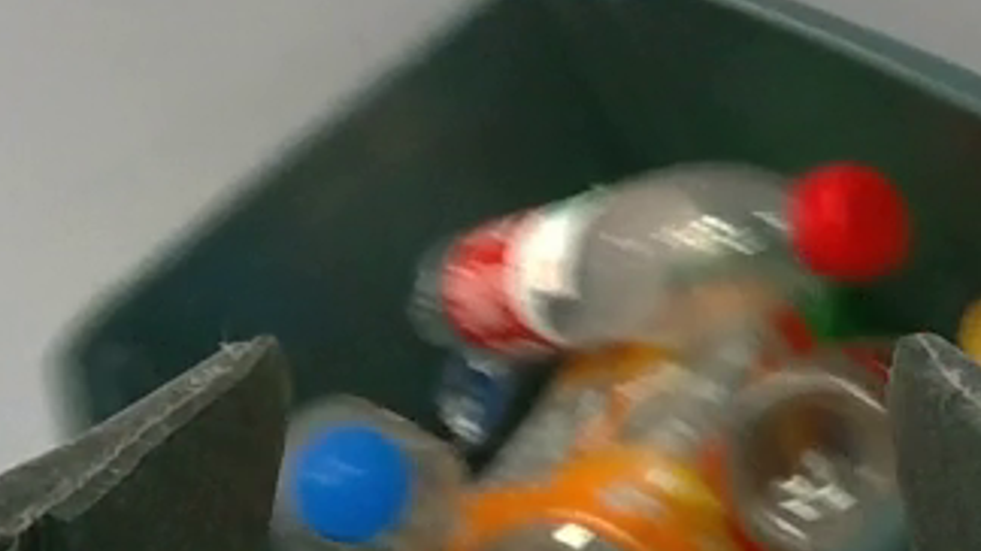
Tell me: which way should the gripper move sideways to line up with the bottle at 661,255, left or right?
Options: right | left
right
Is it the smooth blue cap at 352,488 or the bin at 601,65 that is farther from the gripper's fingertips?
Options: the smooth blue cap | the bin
the bin
